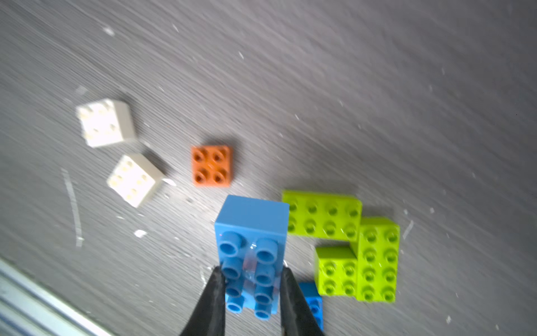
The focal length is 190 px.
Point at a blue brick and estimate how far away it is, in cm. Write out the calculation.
Pixel: (250, 223)
Endpoints: (240, 312), (254, 199)
Size in pixels = sqrt((254 - 240)^2 + (312 - 199)^2) = 114 px
Actual size ≈ 5.3 cm
Distance = focal length * actual size / size in pixels = 190 * 5.3 / 114 = 8.8 cm
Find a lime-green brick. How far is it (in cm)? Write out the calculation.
Pixel: (375, 249)
Endpoints: (357, 258), (397, 261)
Size in pixels = sqrt((397 - 357)^2 + (261 - 258)^2) = 40 px
Actual size ≈ 3.1 cm
Distance = focal length * actual size / size in pixels = 190 * 3.1 / 40 = 14.7 cm
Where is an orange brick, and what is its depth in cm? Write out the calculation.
Pixel: (211, 158)
Endpoints: (192, 166), (231, 166)
Size in pixels = 231 - 192 = 39 px
Actual size ≈ 3.2 cm
Distance = focal length * actual size / size in pixels = 190 * 3.2 / 39 = 15.6 cm
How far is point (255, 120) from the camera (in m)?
0.165
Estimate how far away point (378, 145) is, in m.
0.159
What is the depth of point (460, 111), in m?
0.150
